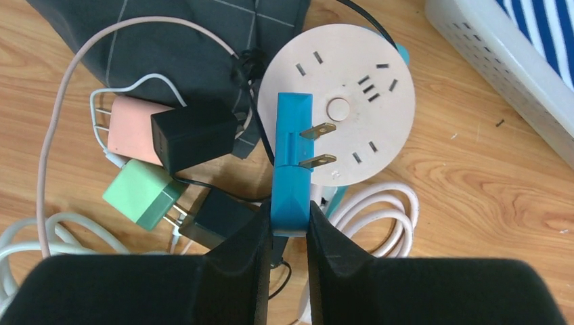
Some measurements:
Question: what's the x/y/z offset of the blue plug from the fingertips in centimetres? camera axes: x right, y down, z forward
Answer: (0.0, -2.5, -2.6)

Question: Relative to the gripper's fingertips, what are the x, y and z of the round pink socket? Camera axes x right, y down, z forward; units centimetres.
Answer: (3.8, -7.4, 2.9)

